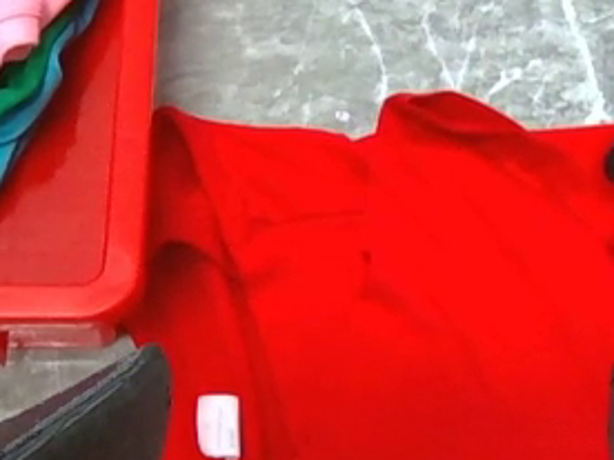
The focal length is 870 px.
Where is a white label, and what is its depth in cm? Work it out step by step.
Position in the image: (219, 427)
Edge pixels: (219, 394), (219, 458)
Apparent size = 458 - 394 = 64 px
Physical size ≈ 2.6 cm
Distance = focal length · physical size / apparent size = 870 · 2.6 / 64 = 35.3 cm
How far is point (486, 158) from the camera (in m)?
0.44
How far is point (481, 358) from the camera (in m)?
0.40
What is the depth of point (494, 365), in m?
0.40
